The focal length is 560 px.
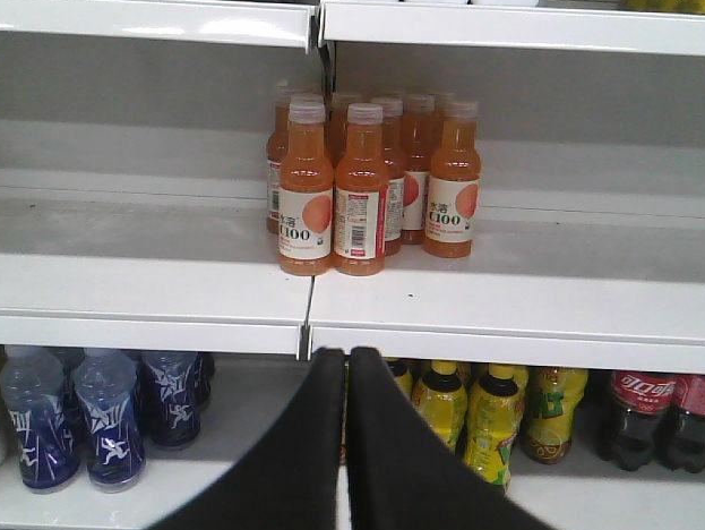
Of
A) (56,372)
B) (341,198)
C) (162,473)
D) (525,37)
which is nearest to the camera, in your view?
(525,37)

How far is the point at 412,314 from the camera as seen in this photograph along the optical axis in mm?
596

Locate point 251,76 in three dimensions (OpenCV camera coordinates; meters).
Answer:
(-0.145, -0.270, 0.796)

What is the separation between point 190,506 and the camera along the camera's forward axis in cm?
6.4

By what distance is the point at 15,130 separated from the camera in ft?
2.717

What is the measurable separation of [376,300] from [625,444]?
44.4 centimetres

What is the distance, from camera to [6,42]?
30.57 inches

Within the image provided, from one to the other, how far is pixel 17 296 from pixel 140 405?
0.791ft

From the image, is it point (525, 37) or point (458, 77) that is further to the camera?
point (458, 77)

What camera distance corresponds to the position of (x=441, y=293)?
2.104 ft

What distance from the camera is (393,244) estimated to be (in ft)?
2.393

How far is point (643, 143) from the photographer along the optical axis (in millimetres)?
832

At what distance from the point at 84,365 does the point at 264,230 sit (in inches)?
11.14

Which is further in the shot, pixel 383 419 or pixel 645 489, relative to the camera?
pixel 645 489

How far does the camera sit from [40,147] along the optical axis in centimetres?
83.8

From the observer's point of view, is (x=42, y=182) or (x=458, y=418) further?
(x=42, y=182)

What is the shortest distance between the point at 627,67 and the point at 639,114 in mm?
72

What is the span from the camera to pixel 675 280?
703mm

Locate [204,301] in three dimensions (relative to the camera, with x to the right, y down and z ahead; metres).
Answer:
(-0.159, 0.039, 0.600)

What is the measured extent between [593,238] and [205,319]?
56.4 centimetres

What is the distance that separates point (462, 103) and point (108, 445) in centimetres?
60.6

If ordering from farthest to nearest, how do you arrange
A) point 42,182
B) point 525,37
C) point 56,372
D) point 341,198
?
1. point 42,182
2. point 56,372
3. point 341,198
4. point 525,37

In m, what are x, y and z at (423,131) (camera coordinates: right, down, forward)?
(0.091, -0.171, 0.716)
